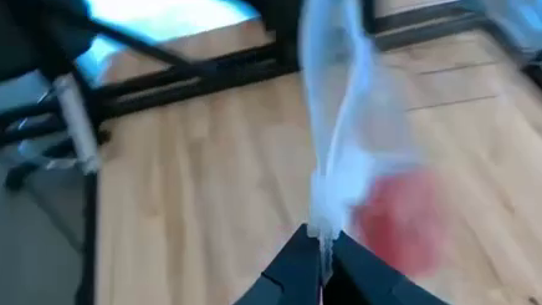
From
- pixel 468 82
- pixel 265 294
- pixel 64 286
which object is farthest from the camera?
pixel 64 286

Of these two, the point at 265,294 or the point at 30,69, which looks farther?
the point at 30,69

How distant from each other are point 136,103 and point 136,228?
9.85 inches

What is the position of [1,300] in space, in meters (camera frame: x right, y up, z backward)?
(-0.913, -0.503, -1.358)

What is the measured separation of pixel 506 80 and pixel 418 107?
0.528 feet

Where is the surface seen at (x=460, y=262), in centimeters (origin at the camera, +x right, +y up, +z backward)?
(23.7, -13.7, -48.7)

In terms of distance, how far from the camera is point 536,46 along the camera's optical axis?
0.65 metres

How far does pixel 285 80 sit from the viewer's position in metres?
0.73

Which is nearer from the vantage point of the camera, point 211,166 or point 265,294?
point 265,294

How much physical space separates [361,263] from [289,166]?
536mm

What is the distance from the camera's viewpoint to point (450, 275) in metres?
0.48

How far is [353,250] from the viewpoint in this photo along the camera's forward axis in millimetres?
85

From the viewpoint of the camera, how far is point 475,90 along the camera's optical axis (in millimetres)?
660

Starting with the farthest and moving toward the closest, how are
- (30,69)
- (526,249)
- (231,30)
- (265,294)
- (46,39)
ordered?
(30,69) → (231,30) → (46,39) → (526,249) → (265,294)

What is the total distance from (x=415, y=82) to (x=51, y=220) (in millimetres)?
1433

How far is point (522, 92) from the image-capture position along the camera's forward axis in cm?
64.5

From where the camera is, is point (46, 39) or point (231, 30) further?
point (231, 30)

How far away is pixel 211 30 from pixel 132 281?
53.7 centimetres

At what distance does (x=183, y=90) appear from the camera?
734mm

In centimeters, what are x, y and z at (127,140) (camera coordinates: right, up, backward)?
(-24.3, 2.0, -69.2)

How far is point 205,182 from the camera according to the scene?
0.62m

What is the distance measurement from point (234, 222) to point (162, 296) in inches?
5.32

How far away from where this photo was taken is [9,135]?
72.1cm
